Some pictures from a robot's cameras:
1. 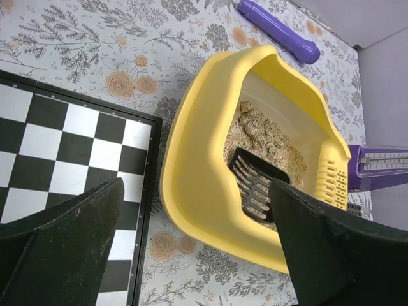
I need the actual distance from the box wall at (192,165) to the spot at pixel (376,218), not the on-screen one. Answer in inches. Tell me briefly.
28.3 in
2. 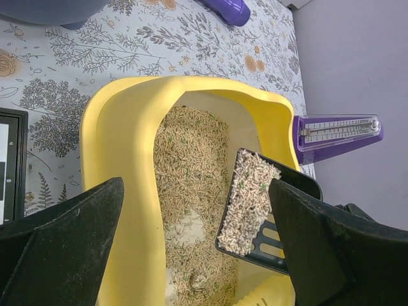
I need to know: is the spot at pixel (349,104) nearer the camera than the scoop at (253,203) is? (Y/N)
N
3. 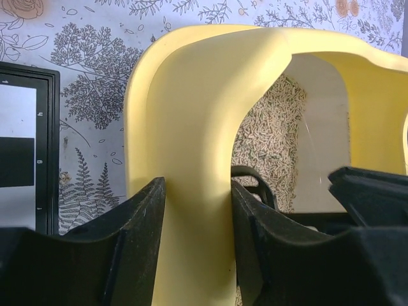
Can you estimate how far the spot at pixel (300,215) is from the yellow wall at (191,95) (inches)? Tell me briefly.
Close to 4.4 in.
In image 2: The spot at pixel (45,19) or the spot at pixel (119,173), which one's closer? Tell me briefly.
the spot at pixel (119,173)
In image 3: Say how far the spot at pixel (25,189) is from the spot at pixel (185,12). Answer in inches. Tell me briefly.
Looks like 8.8 in.
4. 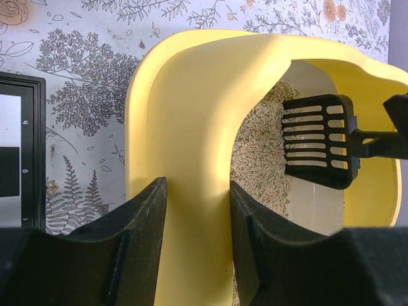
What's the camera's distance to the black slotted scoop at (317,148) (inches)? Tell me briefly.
11.5 in or so.
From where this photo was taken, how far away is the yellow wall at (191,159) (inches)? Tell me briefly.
Maybe 5.0 in.
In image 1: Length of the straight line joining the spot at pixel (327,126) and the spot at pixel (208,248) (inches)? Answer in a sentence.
I get 11.3 in.
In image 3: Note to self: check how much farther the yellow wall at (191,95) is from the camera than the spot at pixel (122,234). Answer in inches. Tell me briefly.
Roughly 2.4 in farther from the camera.
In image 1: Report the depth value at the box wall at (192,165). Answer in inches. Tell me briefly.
About 10.6 in.
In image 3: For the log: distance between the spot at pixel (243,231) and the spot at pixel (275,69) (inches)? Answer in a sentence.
That's roughly 3.0 in.
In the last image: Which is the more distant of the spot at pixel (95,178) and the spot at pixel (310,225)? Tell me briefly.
The spot at pixel (310,225), I'd say.
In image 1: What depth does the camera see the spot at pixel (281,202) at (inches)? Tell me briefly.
About 5.1 in.
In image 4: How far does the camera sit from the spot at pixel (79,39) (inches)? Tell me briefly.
Depth: 8.4 in.
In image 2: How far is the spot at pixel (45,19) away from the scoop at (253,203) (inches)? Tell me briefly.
About 10.6 in, straight-line.
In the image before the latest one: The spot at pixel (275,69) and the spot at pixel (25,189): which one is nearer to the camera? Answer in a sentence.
It's the spot at pixel (275,69).
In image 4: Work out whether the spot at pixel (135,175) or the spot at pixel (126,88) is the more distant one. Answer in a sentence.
The spot at pixel (126,88) is the more distant one.
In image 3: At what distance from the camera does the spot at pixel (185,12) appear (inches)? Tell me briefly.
Maybe 10.3 in.
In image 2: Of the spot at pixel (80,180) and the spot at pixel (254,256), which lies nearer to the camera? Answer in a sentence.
The spot at pixel (254,256) is closest.
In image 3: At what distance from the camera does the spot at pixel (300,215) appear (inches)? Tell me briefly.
About 6.8 in from the camera.
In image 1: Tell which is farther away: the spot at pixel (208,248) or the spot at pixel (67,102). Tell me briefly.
The spot at pixel (208,248).
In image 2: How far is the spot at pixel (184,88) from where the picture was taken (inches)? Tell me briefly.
About 8.0 in from the camera.
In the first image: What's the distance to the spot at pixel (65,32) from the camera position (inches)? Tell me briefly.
Estimated at 13.0 in.
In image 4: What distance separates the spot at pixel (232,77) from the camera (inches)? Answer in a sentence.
It's about 4.7 in away.
